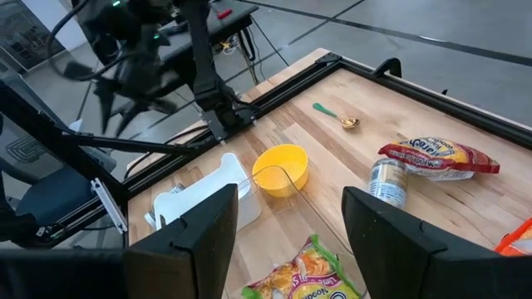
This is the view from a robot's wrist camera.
Tell me the distance from the viewpoint to the noodle packet near (x=438, y=159).
399 millimeters.
From fingertips to the can, what's the distance?
367 millimeters.
Say whether the arm needs to shift left or right to align with the noodle packet near (x=438, y=159).
Right.
